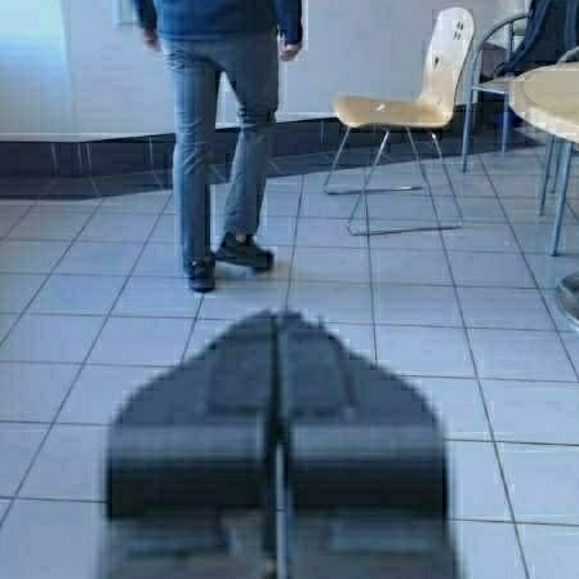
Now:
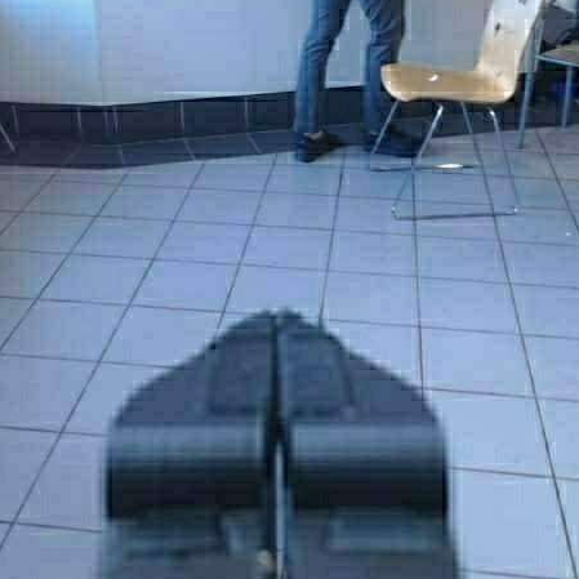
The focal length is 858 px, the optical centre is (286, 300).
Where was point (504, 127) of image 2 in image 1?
[448, 154]
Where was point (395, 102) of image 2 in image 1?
[346, 132]
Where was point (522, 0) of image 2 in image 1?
[457, 36]
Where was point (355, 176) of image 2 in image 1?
[312, 199]
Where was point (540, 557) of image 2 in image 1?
[483, 506]
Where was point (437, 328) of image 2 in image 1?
[392, 325]
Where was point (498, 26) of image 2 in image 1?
[436, 60]
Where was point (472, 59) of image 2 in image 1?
[415, 91]
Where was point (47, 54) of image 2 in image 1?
[23, 96]
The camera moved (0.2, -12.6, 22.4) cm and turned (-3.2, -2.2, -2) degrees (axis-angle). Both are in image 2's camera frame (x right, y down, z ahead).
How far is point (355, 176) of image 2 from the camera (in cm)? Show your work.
In image 1: (312, 199)
Lens distortion: small
With the camera's turn undone = (312, 199) rotated by (3.2, 2.2, 2) degrees = (350, 151)
Disparity in y = 151 - 176 = -25 px
Pixels from centre = 151 - 300 = -149 px
Depth = (focal length · move down - pixels from centre · move ahead) / disparity = (858 · (-12.6) - (-149) · 22.4) / (-25) = (-10810.8 - (-3337.6)) / (-25) = -7473.2 / (-25) = 298.9 cm
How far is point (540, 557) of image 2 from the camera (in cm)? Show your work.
In image 1: (483, 506)
Lens distortion: small
With the camera's turn undone = (483, 506) rotated by (3.2, 2.2, 2) degrees = (509, 465)
Disparity in y = 465 - 557 = -92 px
Pixels from centre = 465 - 300 = 165 px
Depth = (focal length · move down - pixels from centre · move ahead) / disparity = (858 · (-12.6) - 165 · 22.4) / (-92) = (-10810.8 - 3696) / (-92) = -14506.8 / (-92) = 157.7 cm
